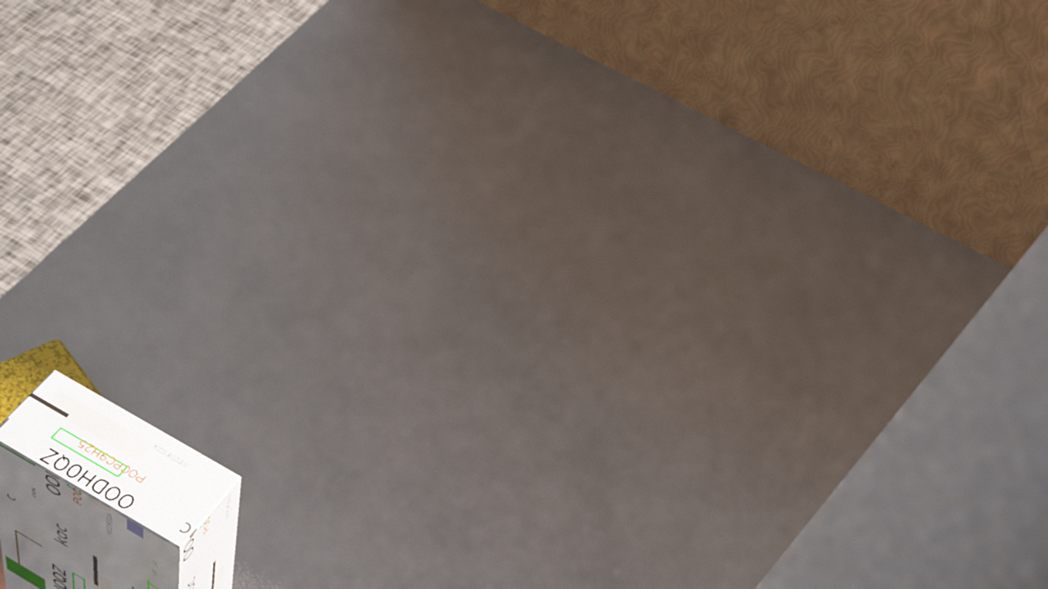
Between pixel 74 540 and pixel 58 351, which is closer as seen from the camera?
pixel 74 540

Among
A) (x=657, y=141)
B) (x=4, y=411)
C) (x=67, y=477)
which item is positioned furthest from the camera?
(x=657, y=141)

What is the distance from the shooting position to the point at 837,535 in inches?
13.28

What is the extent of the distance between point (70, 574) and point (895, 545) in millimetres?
425

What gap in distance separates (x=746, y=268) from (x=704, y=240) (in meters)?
0.031

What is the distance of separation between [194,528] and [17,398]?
0.807ft

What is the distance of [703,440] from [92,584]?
1.219ft

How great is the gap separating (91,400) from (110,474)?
0.116 feet

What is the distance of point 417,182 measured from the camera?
0.985 meters

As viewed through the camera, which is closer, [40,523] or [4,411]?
[40,523]

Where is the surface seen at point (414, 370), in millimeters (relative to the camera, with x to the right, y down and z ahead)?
(-60, 42, 892)

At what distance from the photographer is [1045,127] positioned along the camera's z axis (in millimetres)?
953

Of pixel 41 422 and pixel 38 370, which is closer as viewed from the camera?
pixel 41 422

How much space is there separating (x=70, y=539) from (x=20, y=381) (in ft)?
0.661

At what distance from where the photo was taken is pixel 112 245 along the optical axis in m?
0.911

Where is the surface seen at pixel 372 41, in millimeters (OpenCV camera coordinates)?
(-99, -166, 1060)

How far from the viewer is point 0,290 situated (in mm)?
2049

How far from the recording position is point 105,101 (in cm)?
229.6

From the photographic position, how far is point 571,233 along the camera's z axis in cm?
98.0

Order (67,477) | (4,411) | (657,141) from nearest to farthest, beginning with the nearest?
1. (67,477)
2. (4,411)
3. (657,141)

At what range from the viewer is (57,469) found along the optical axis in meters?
0.601

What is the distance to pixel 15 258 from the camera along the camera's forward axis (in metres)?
2.086

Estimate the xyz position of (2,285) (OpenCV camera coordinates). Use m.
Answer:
(-0.663, -0.012, 2.055)
